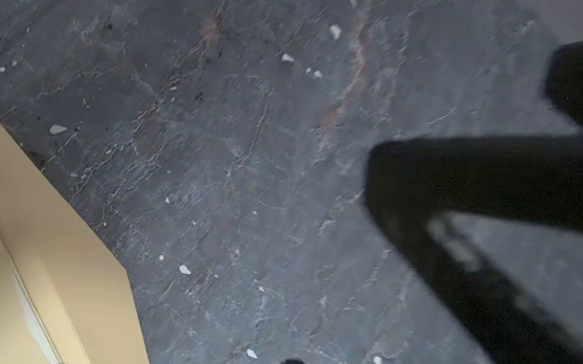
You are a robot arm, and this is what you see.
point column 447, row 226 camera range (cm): 8.4
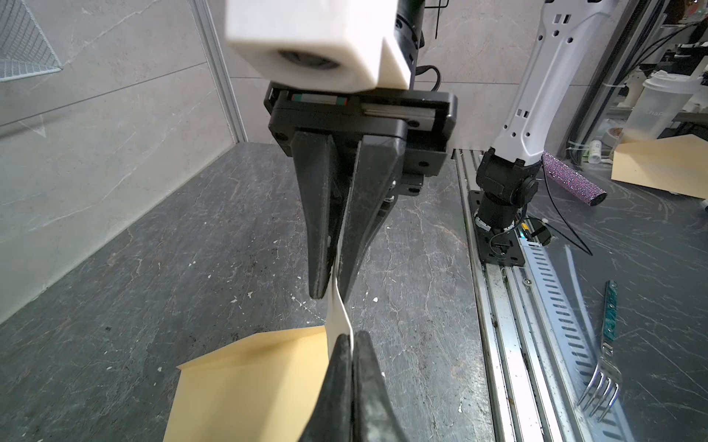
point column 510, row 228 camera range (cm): 47.0
